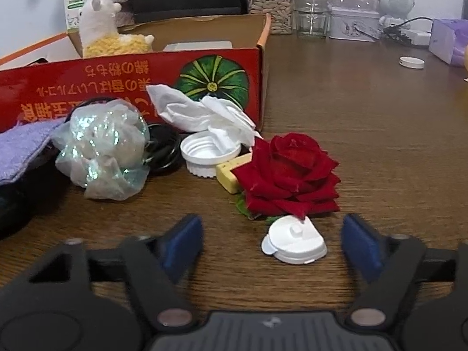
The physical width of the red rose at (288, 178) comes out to five centimetres.
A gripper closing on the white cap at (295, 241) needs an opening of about three centimetres.
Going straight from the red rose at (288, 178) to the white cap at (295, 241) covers three centimetres.
